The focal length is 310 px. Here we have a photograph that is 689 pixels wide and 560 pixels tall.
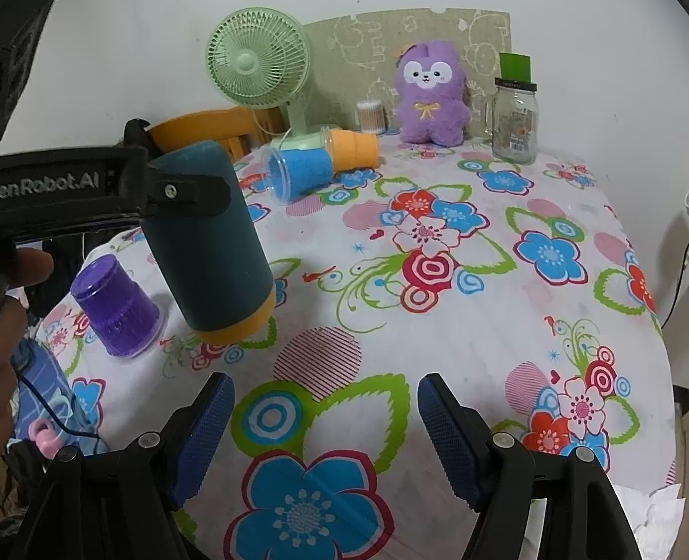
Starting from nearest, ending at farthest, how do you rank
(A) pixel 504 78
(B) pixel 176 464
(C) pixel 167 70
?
(B) pixel 176 464 < (A) pixel 504 78 < (C) pixel 167 70

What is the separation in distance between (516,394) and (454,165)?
1.231ft

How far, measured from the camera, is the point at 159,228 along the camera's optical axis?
12.7cm

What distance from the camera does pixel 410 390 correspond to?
175mm

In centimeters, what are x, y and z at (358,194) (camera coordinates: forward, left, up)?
(38.7, -1.9, 11.1)

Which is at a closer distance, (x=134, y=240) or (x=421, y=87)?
(x=134, y=240)

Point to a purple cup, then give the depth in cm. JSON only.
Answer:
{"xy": [115, 301], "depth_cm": 20.0}

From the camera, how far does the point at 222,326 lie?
6.22 inches

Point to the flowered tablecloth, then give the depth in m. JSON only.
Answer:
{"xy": [427, 306], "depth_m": 0.225}

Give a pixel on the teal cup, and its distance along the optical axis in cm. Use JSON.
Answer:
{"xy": [212, 246], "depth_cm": 13.9}

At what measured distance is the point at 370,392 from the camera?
178mm

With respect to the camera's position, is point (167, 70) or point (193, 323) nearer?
point (193, 323)

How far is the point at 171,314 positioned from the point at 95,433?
138 millimetres

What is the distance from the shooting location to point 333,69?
1.921 ft

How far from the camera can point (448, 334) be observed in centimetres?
20.3

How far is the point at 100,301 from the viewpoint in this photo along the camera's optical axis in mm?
189

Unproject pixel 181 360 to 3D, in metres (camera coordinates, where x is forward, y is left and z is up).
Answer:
(0.216, 0.131, -0.064)

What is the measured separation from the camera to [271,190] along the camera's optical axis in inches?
17.27

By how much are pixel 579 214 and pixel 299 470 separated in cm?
40.5

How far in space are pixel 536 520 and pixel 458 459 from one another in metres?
0.10
